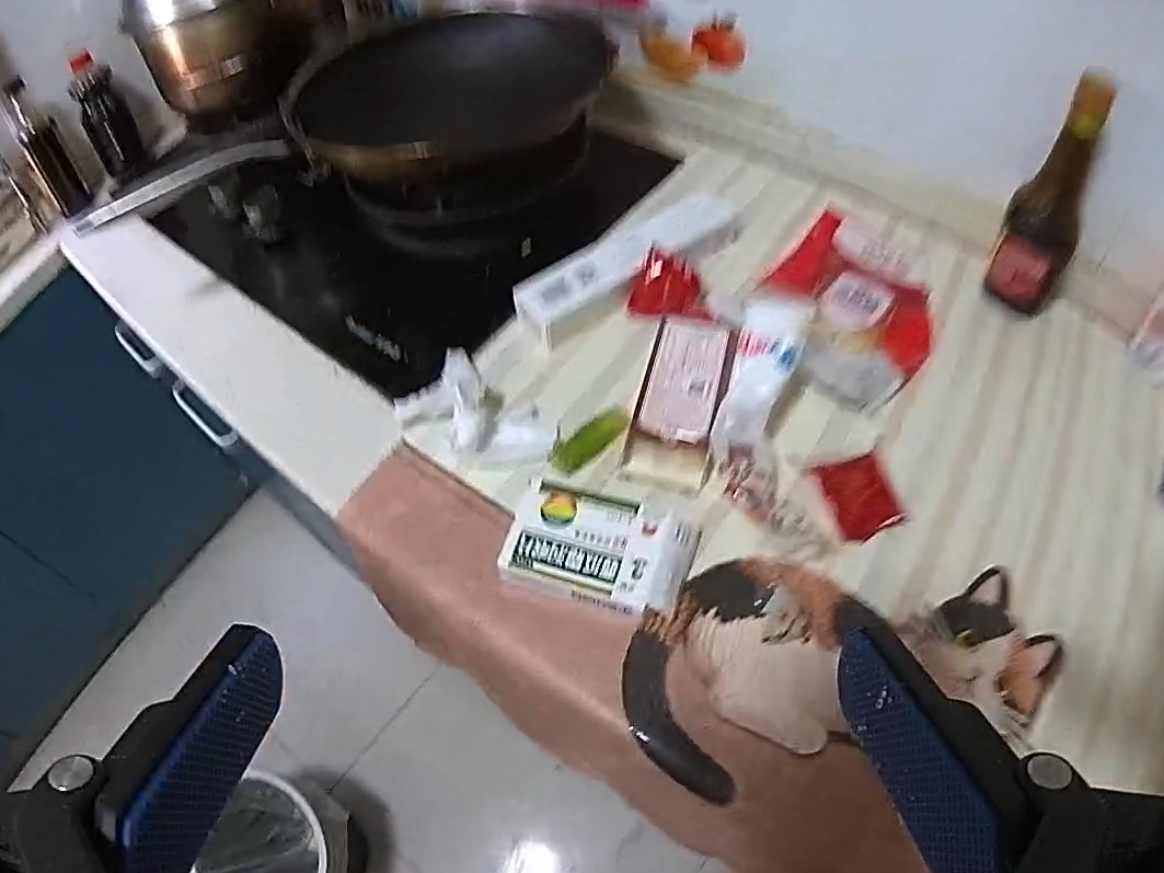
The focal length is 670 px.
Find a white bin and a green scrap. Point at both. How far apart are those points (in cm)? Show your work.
White bin: pixel (264, 850), depth ≈ 87.7 cm
Green scrap: pixel (592, 439), depth ≈ 47.2 cm
Offset across the image ≈ 86.5 cm
Depth offset = 87.7 - 47.2 = 40.5 cm
Distance = √(offset across the image² + depth offset²) = √(86.5² + 40.5²) = 95.5 cm
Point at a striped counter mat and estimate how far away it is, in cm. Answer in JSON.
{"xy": [1047, 456], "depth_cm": 43.3}
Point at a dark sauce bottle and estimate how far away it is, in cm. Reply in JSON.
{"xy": [1047, 204], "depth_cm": 42.9}
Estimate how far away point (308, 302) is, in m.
0.59
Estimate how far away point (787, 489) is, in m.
0.44
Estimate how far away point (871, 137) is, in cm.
56.8
